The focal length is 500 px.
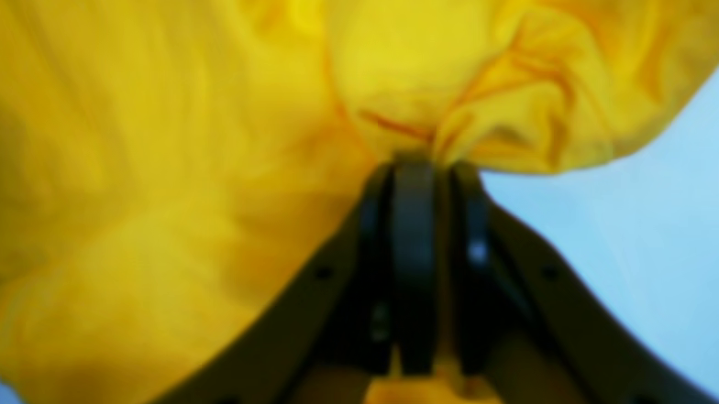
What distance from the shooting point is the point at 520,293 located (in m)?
0.078

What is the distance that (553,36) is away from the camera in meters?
0.115

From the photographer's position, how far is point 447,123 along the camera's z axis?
0.393 ft

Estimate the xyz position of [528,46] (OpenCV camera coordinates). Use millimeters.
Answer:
(41, -37, 117)

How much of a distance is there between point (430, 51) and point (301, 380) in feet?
0.284

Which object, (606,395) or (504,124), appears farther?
(504,124)

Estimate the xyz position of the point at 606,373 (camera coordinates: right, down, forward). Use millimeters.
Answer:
(31, 21, 58)

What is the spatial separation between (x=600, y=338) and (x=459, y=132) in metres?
0.066

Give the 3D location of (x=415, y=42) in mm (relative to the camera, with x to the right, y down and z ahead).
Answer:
(14, -39, 124)

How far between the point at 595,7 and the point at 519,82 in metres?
0.025

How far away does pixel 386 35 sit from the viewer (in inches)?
4.94

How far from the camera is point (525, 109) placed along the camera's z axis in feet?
0.379

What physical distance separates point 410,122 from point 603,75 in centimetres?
4.8

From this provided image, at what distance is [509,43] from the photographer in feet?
0.389

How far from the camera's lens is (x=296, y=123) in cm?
14.8

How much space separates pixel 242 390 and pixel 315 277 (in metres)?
0.027

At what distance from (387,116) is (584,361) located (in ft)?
0.267

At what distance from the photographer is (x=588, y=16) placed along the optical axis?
11.4cm

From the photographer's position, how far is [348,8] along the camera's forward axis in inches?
5.09

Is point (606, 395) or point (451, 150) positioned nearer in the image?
point (606, 395)
